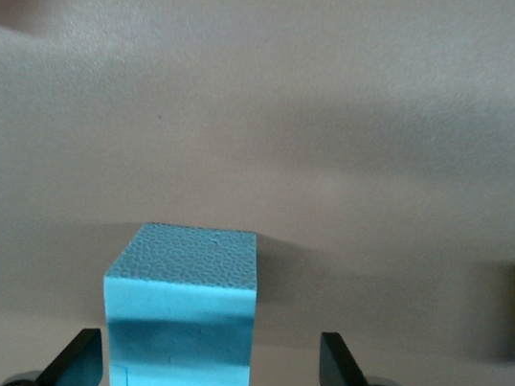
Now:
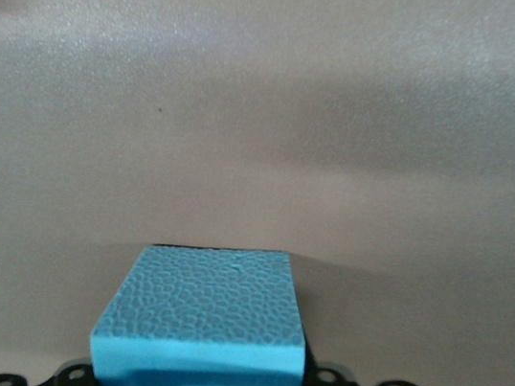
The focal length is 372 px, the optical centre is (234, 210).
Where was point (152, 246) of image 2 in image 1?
[150, 223]
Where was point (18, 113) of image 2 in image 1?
[44, 115]
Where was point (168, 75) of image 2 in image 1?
[167, 90]
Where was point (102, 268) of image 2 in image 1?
[107, 243]
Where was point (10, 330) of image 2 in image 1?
[23, 296]
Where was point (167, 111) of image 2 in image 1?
[165, 118]
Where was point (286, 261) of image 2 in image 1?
[254, 239]
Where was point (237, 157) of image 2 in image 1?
[219, 155]
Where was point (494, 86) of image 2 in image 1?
[409, 109]
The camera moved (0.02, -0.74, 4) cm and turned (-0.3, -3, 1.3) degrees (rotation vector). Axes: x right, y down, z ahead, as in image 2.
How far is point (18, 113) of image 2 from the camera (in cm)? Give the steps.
Match in image 1: (44, 115)
Lens distortion: small
Without the rotation = (44, 115) rotated by (0.3, 3, -1.3) degrees = (66, 119)
Shift in x = 66 − 18 = 48 px
Pixels from centre = 66 − 234 = -168 px
Depth = (focal length × move right − pixels from centre × move ahead) / shift = (372 × 0.02 − (-168) × 4) / 48 = (7.44 − (-672)) / 48 = 679.44 / 48 = 14.2 cm
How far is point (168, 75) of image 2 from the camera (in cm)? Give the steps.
Match in image 1: (167, 90)
Lens distortion: small
Without the rotation = (167, 90) rotated by (0.3, 3, -1.3) degrees = (184, 90)
Shift in x = 184 − 168 = 16 px
Pixels from centre = 184 − 234 = -50 px
Depth = (focal length × move right − pixels from centre × move ahead) / shift = (372 × 0.02 − (-50) × 4) / 16 = (7.44 − (-200)) / 16 = 207.44 / 16 = 13.0 cm
